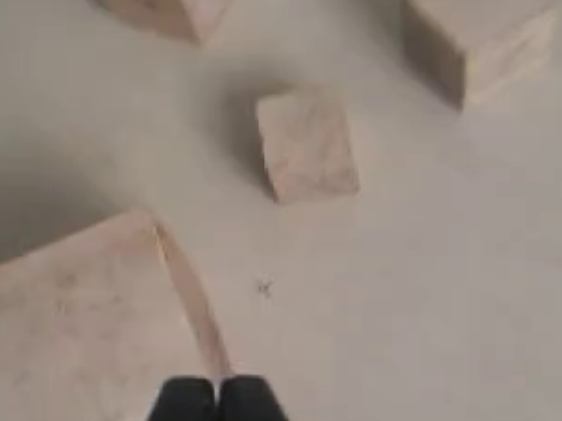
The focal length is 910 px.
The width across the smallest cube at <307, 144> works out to 4.0cm.
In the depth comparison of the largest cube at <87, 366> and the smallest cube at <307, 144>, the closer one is the largest cube.
